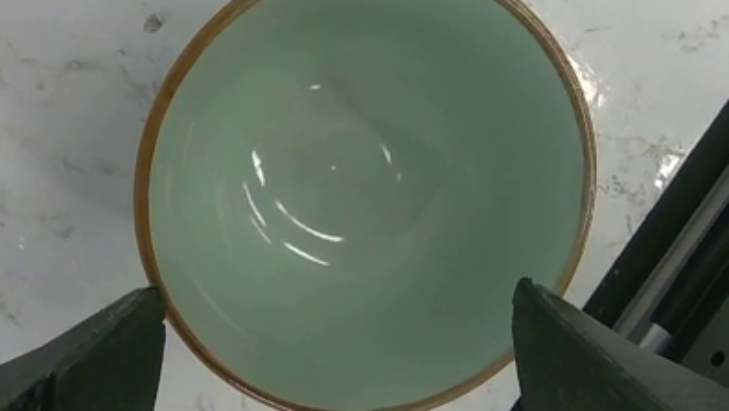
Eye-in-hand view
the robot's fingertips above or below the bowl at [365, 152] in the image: below
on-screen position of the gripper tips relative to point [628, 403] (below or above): above
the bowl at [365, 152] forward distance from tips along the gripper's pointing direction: 8 cm
